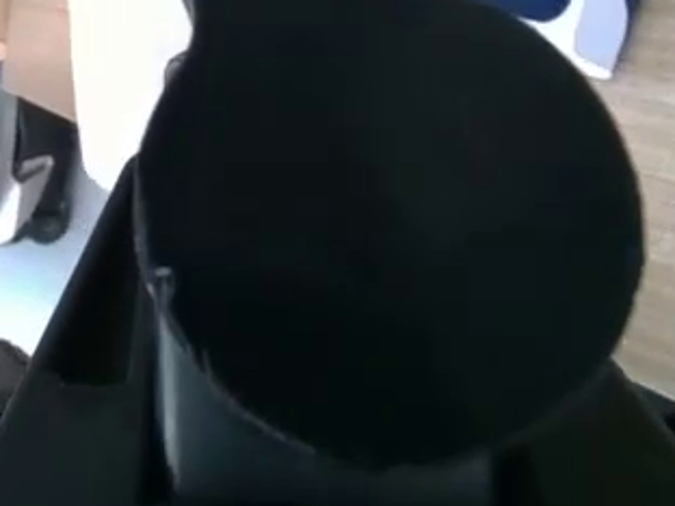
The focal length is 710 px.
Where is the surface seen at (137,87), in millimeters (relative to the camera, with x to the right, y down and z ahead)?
(-142, -118, 481)

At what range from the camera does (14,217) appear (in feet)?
6.340

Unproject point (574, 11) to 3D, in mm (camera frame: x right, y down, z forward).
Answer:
(93, -97, 294)

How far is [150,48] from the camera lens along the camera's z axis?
48.7cm

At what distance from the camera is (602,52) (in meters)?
0.319

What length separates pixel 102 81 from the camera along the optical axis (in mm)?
469

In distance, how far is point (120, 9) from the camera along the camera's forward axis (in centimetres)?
47.1

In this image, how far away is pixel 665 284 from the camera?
0.339m

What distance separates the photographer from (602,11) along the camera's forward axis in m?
0.305

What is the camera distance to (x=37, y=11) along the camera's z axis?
72.9 centimetres

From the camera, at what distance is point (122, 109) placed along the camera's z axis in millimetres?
476
